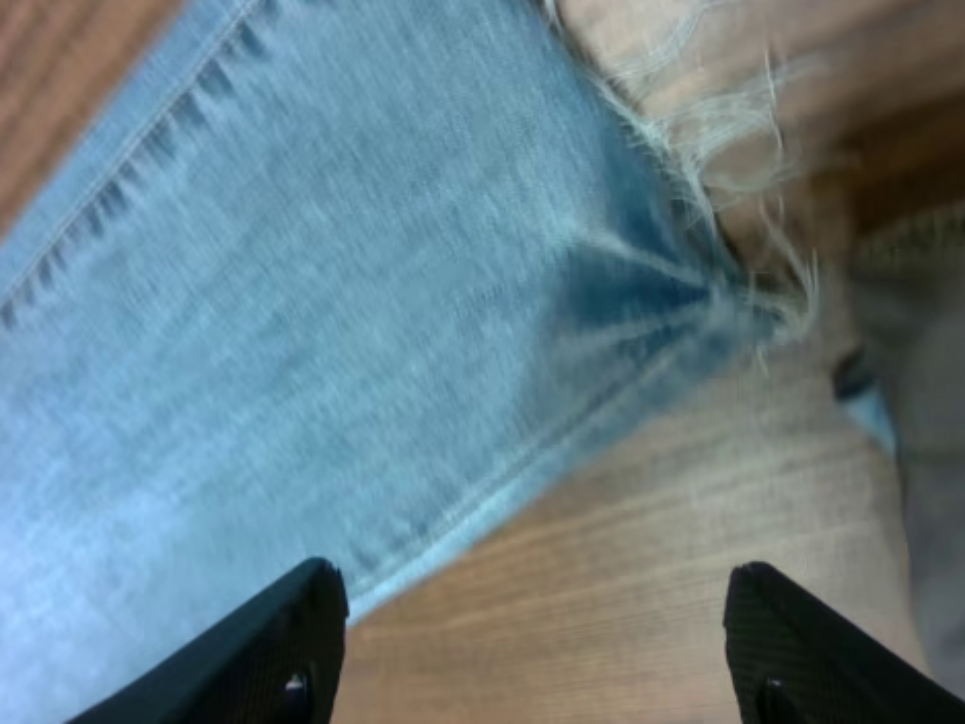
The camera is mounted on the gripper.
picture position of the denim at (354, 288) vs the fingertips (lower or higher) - higher
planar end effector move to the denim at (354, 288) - left by 4.5 cm; up by 1.6 cm
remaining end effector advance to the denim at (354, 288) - 8.7 cm
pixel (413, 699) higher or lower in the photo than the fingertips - lower
